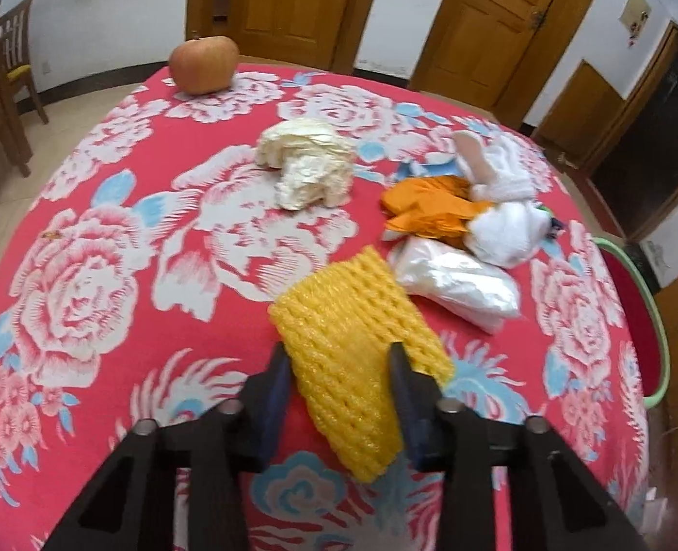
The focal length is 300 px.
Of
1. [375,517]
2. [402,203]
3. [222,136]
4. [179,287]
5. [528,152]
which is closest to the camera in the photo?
[375,517]

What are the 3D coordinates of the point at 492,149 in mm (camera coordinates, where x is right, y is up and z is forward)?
(92, 75, 150)

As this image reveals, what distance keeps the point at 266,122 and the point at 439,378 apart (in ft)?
0.749

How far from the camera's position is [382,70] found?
4.746 ft

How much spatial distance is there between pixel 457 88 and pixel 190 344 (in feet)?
7.699

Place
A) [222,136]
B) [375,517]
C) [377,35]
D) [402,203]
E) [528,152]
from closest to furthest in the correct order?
[375,517]
[402,203]
[222,136]
[528,152]
[377,35]

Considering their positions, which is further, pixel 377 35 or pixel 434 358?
pixel 377 35

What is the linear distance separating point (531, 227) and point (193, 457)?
17.4cm

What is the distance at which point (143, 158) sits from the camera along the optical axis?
17.6 cm

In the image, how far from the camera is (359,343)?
116mm

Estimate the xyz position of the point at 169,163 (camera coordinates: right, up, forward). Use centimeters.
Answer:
(-12.2, 7.9, 17.7)

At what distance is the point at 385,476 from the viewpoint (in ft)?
0.352

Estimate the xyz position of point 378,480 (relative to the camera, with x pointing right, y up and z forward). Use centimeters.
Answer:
(1.6, -8.8, 10.6)

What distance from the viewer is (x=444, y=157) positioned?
25.0cm

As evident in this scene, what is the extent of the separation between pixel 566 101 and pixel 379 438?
259.0cm

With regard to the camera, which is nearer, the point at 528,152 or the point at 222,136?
the point at 222,136

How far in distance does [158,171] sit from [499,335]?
0.813 feet

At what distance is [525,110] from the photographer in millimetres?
1627

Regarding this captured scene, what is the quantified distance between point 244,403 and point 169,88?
1.087 ft

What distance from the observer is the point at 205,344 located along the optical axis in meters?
0.123

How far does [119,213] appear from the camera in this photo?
147mm

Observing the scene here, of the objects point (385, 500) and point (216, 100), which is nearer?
point (385, 500)

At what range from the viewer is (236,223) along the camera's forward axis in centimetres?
16.2
